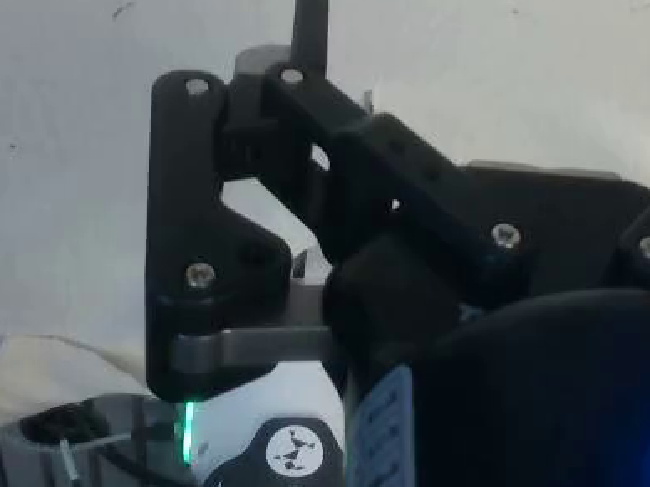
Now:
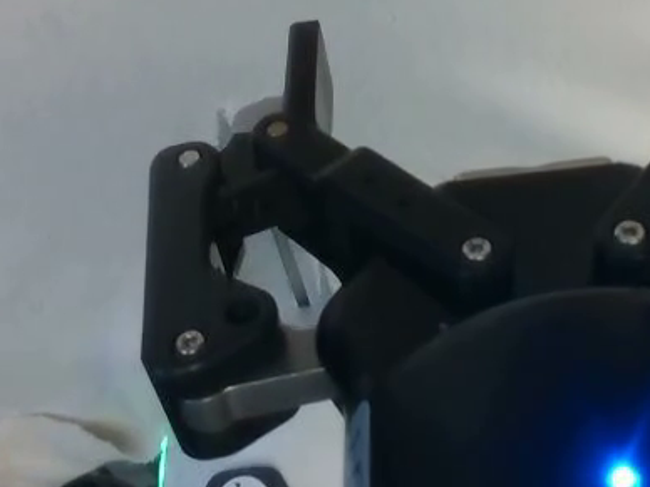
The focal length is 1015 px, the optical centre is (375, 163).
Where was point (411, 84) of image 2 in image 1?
[538, 105]
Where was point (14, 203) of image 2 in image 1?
[134, 135]
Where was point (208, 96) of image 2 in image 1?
[362, 77]
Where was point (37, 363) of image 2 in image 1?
[77, 289]
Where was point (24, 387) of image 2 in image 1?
[52, 309]
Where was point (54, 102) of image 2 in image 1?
[220, 52]
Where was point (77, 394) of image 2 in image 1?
[104, 324]
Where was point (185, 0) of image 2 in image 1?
out of view
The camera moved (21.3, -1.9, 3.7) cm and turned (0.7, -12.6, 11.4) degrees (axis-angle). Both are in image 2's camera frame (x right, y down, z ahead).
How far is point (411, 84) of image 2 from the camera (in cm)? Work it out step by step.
In image 1: (538, 105)
Lens distortion: small
Without the rotation = (538, 105) rotated by (-0.7, 12.6, -11.4) degrees = (763, 58)
Parallax in x = 763 - 411 = 352 px
Pixels from centre = 763 - 375 = 388 px
Depth = (focal length * move right - pixels from centre * move ahead) / parallax = (1015 * 21.3 - 388 * 3.7) / 352 = (21619.5 - 1435.6) / 352 = 20183.9 / 352 = 57.3 cm
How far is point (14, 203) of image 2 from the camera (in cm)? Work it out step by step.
In image 1: (134, 135)
Lens distortion: small
Without the rotation = (134, 135) rotated by (-0.7, 12.6, -11.4) degrees = (361, 173)
Parallax in x = 361 - 14 = 347 px
Pixels from centre = 361 - 375 = -14 px
Depth = (focal length * move right - pixels from centre * move ahead) / parallax = (1015 * 21.3 - (-14) * 3.7) / 347 = (21619.5 - (-51.8)) / 347 = 21671.3 / 347 = 62.5 cm
